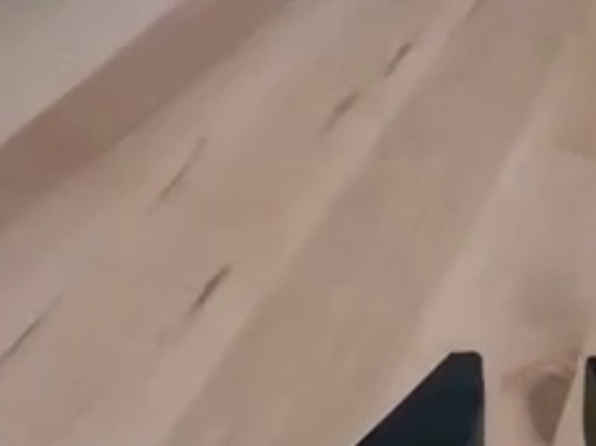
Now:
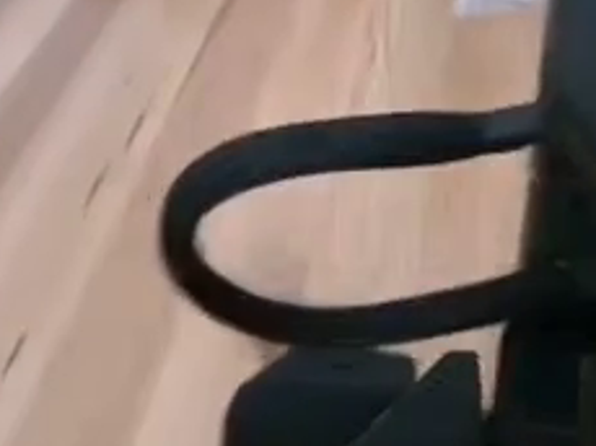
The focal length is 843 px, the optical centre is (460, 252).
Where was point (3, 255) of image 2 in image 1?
[216, 151]
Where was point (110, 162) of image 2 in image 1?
[362, 84]
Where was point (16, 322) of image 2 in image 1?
[218, 247]
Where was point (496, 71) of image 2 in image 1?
out of view
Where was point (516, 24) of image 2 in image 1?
out of view
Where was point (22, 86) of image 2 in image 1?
out of view
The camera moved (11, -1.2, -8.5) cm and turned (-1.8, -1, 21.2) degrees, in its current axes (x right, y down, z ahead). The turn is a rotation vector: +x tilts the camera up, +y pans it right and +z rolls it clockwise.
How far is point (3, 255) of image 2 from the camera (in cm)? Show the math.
Match in image 1: (216, 151)
Lens distortion: small
Without the rotation = (216, 151) rotated by (1.8, 1, -21.2) degrees = (206, 218)
Shift in x = 206 - 3 = 203 px
Pixels from centre = 206 - 460 = -254 px
Depth = (focal length × move right - pixels from centre × move ahead) / shift = (843 × 11 - (-254) × (-8.5)) / 203 = (9273 - 2159) / 203 = 7114 / 203 = 35.0 cm
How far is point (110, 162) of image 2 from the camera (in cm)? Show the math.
Match in image 1: (362, 84)
Lens distortion: small
Without the rotation = (362, 84) rotated by (1.8, 1, -21.2) degrees = (317, 102)
Shift in x = 317 - 110 = 207 px
Pixels from centre = 317 - 460 = -143 px
Depth = (focal length × move right - pixels from centre × move ahead) / shift = (843 × 11 - (-143) × (-8.5)) / 207 = (9273 - 1215.5) / 207 = 8057.5 / 207 = 38.9 cm
